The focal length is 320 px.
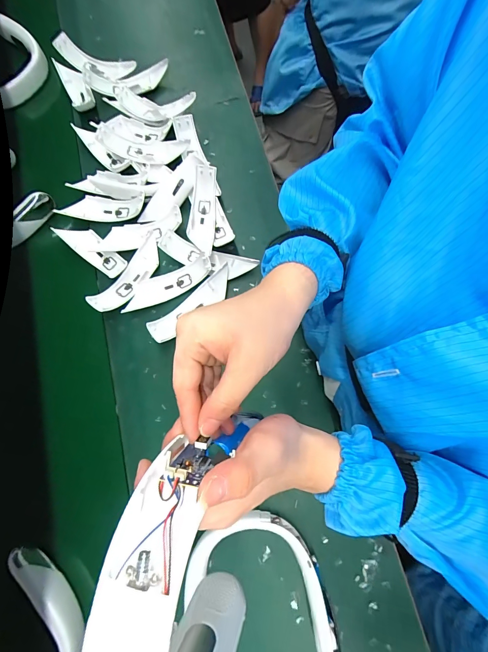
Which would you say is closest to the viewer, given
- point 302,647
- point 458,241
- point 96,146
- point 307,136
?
point 458,241

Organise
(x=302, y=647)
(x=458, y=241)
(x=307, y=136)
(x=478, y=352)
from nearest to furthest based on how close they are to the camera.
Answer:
1. (x=478, y=352)
2. (x=458, y=241)
3. (x=302, y=647)
4. (x=307, y=136)

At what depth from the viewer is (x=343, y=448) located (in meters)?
0.23

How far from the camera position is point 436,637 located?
0.50 m

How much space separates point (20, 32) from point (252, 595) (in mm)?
1214

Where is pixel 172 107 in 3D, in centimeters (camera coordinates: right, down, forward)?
(-14.8, -45.1, 65.0)

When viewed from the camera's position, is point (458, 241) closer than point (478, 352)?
No

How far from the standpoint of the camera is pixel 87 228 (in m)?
0.62

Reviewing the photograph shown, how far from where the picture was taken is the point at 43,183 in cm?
73.0

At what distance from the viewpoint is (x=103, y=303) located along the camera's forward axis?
55.9cm

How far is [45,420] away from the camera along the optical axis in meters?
0.61

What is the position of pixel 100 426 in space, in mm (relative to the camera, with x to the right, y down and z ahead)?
(-299, 209, 661)

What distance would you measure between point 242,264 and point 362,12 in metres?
0.56

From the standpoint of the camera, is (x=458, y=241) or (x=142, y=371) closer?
(x=458, y=241)

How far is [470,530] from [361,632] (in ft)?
1.28

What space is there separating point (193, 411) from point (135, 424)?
405 millimetres

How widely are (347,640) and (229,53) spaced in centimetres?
111.5

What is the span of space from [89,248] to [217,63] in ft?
1.67

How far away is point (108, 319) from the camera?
1.934 ft

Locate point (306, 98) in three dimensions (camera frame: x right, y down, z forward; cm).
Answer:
(15.2, -55.2, 76.1)

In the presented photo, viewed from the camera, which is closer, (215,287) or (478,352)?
(478,352)

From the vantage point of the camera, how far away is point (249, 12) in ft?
4.24

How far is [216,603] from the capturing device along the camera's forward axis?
0.28 metres
